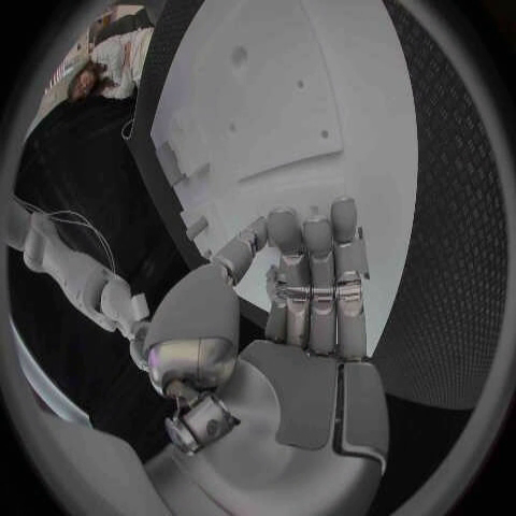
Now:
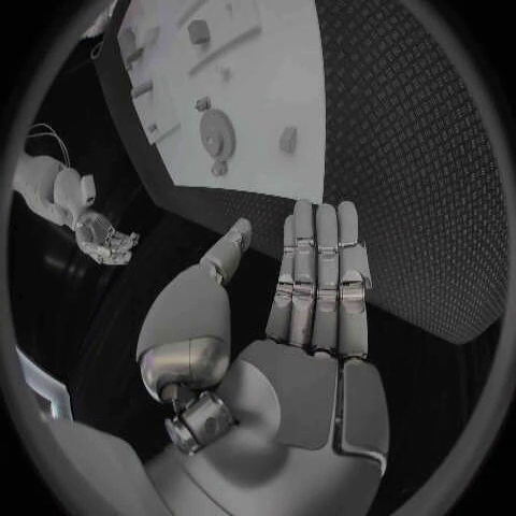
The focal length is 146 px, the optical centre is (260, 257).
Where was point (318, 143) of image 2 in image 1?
[377, 328]
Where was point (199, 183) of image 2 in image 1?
[256, 303]
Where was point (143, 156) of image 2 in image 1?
[189, 249]
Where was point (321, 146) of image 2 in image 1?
[379, 330]
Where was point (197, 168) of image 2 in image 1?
[255, 295]
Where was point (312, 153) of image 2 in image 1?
[371, 331]
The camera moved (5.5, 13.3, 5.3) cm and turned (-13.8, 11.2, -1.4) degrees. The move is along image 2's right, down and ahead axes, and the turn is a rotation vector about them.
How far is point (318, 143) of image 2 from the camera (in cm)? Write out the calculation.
In image 1: (377, 328)
Lens distortion: too large to triangulate
Depth ≈ 12.8 cm
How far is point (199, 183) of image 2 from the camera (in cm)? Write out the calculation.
In image 1: (256, 303)
Lens distortion: too large to triangulate
Depth ≈ 28.4 cm
